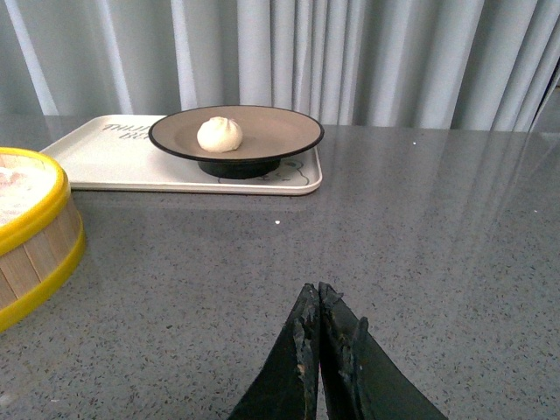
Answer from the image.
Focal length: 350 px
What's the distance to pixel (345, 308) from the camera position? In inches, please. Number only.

3.4

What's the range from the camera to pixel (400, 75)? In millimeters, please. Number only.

614

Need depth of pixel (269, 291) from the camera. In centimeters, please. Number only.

27.5

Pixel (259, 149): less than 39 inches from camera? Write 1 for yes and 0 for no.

1

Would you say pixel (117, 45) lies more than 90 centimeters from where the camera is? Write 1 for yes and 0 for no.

0

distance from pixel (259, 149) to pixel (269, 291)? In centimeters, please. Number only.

26.0

